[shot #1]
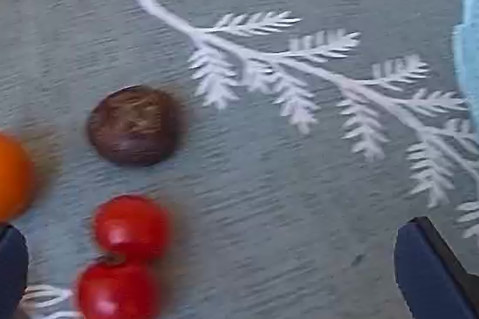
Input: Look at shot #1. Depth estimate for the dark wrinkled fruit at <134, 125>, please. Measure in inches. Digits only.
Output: 8.7
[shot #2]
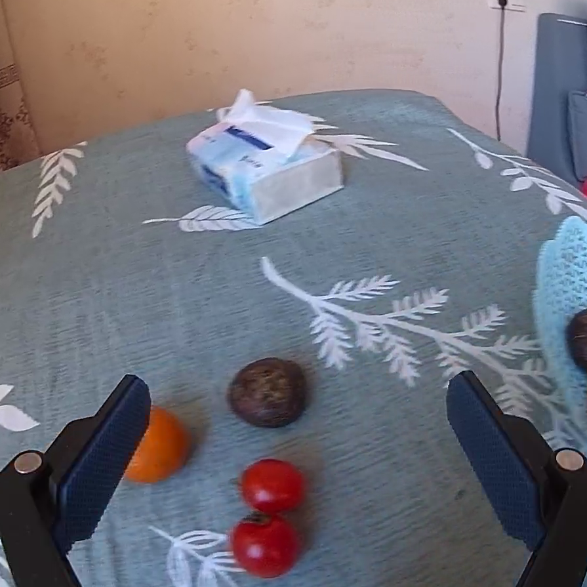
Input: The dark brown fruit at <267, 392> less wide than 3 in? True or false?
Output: true
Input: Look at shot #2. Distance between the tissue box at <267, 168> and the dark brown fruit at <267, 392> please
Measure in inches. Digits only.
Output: 7.3
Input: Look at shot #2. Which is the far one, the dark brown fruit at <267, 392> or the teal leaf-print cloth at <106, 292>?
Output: teal leaf-print cloth
